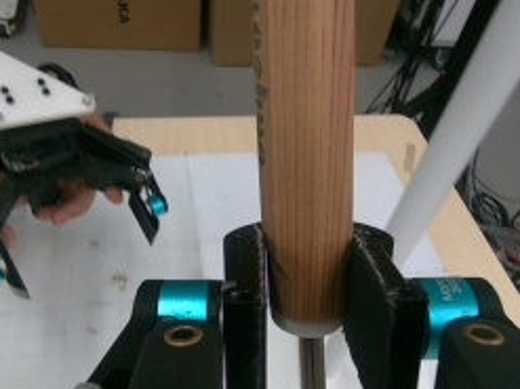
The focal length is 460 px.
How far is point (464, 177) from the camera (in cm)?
138.8
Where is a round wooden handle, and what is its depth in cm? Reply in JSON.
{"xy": [304, 34], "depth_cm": 8.0}
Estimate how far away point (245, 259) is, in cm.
8.8
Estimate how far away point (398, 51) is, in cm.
210.5
